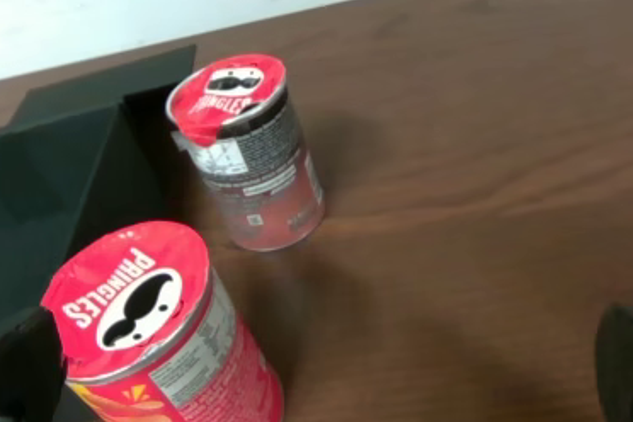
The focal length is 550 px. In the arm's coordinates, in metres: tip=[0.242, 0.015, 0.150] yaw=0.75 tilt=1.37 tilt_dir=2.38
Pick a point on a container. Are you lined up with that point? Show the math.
Container: at (228, 106)
Where the gripper would land, going straight down: below the picture
Offset right in the picture ≈ -0.066 m
Offset up in the picture ≈ 0.192 m
Picture right, in the arm's axes = (cos(yaw), sin(yaw)) = (cos(0.75), sin(0.75)) = (0.732, 0.682)
Picture up, in the arm's axes = (-sin(yaw), cos(yaw)) = (-0.682, 0.732)
Move = offset right · picture right + offset up · picture up = -0.066 · (0.732, 0.682) + 0.192 · (-0.682, 0.732) = (-0.179, 0.096) m
Goal = tip + move = (0.242, 0.015) + (-0.179, 0.096) = (0.063, 0.111) m
Length of the move = √((-0.179)² + 0.096²) = 0.203 m
Lined up (within 0.02 m)? 0.203 ≥ 0.02, so no
